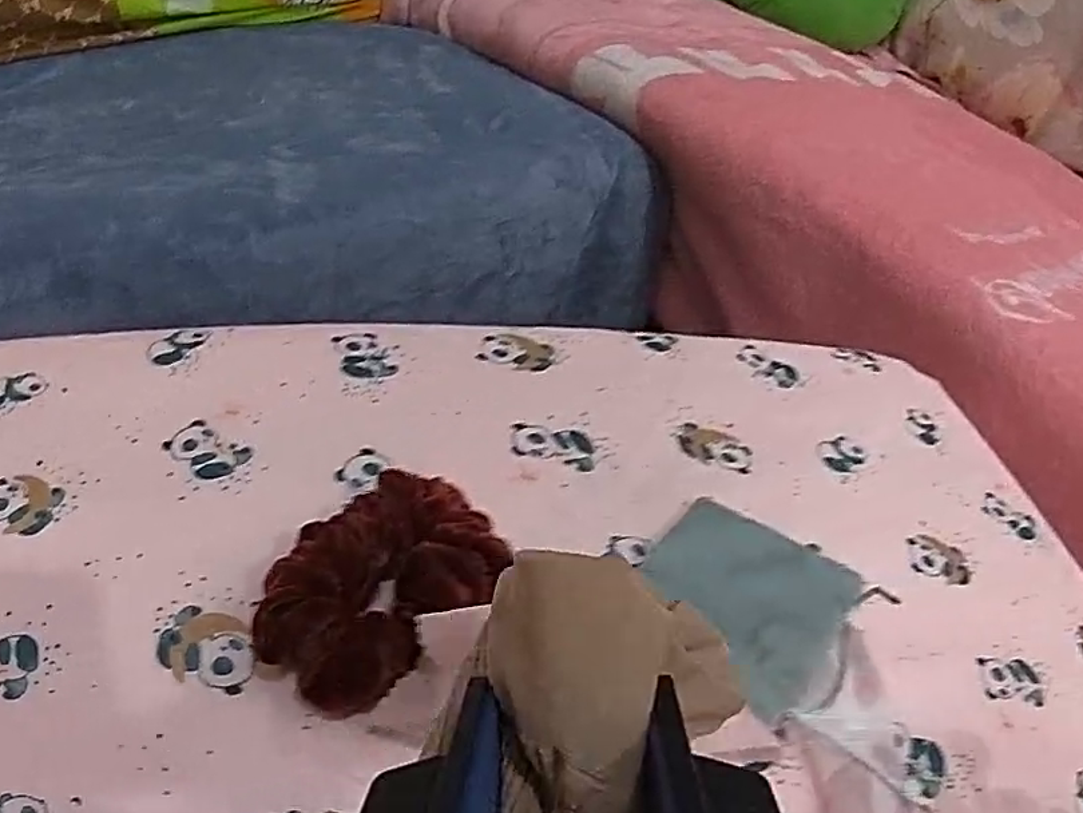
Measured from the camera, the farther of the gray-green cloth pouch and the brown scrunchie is the gray-green cloth pouch.
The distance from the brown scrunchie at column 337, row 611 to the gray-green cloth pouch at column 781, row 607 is 153 millimetres.
